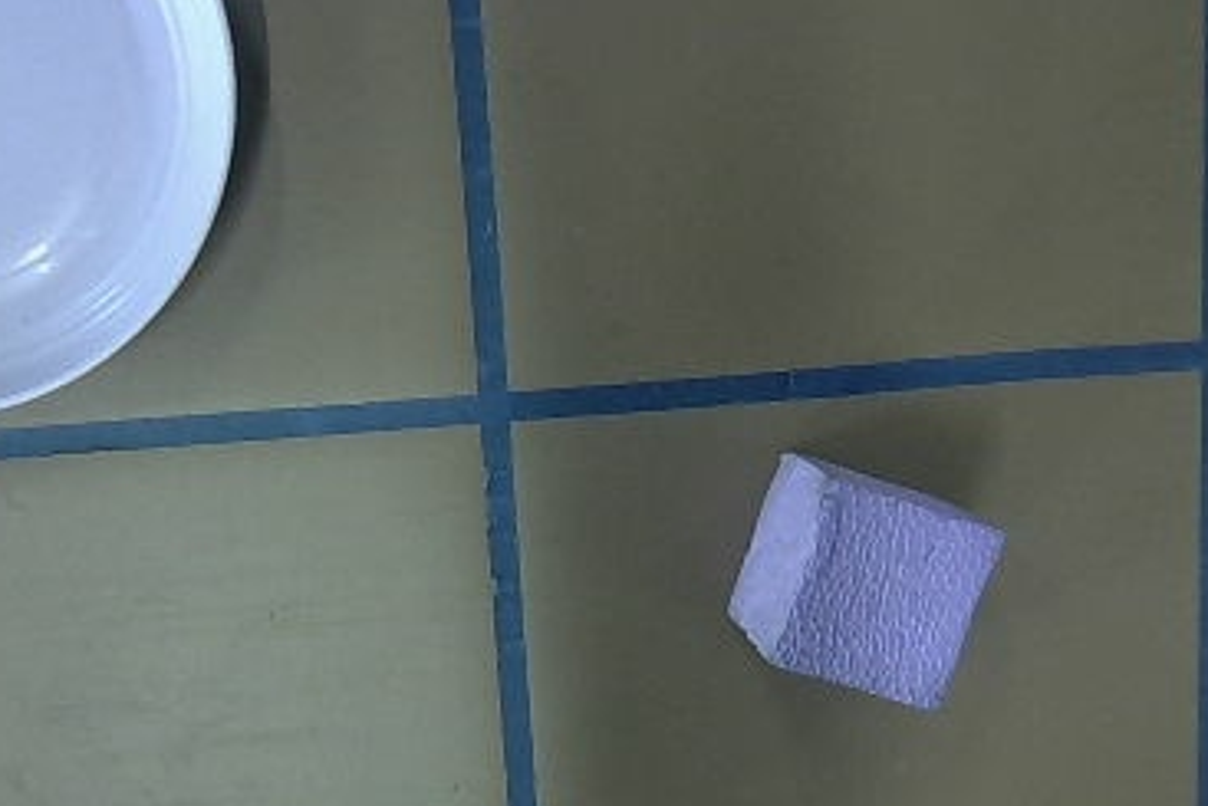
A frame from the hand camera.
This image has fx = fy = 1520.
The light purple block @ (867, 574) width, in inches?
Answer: 2.9 inches
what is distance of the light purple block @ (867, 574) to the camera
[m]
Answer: 0.449 meters
